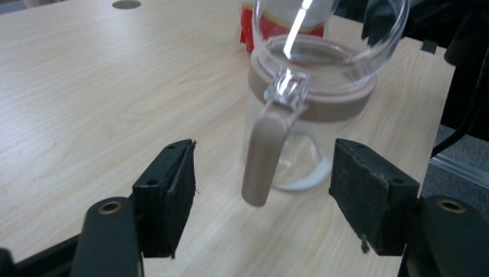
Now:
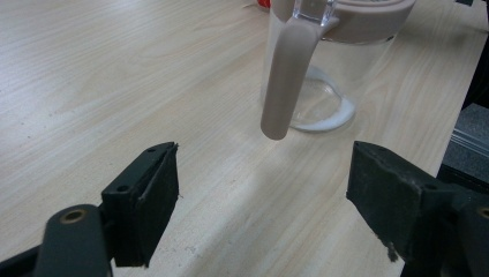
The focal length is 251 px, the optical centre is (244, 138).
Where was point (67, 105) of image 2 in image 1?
[52, 169]
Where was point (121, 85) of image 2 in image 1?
[107, 146]
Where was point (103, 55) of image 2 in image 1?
[89, 113]
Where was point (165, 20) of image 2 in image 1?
[151, 72]
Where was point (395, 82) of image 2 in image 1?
[369, 133]
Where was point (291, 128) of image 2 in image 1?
[271, 189]
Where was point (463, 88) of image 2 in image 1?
[431, 137]
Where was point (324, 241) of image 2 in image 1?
out of view
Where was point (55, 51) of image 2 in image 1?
[42, 109]
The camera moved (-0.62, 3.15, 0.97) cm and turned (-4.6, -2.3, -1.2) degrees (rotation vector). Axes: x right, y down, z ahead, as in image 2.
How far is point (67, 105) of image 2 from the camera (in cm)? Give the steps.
In image 1: (52, 169)
Lens distortion: small
Without the rotation = (52, 169) rotated by (4.6, 2.3, 1.2) degrees = (68, 144)
Disparity in y = 144 - 105 = 39 px
Pixels from centre = 144 - 138 = 6 px
Depth = (focal length * move down - pixels from centre * move ahead) / disparity = (251 * 3.15 - 6 * 0.97) / 39 = (790.65 - 5.82) / 39 = 784.83 / 39 = 20.1 cm
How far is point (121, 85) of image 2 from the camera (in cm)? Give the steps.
In image 1: (107, 146)
Lens distortion: small
Without the rotation = (107, 146) rotated by (4.6, 2.3, 1.2) degrees = (120, 123)
Disparity in y = 123 - 85 = 38 px
Pixels from centre = 123 - 138 = -15 px
Depth = (focal length * move down - pixels from centre * move ahead) / disparity = (251 * 3.15 - (-15) * 0.97) / 38 = (790.65 - (-14.55)) / 38 = 805.2 / 38 = 21.2 cm
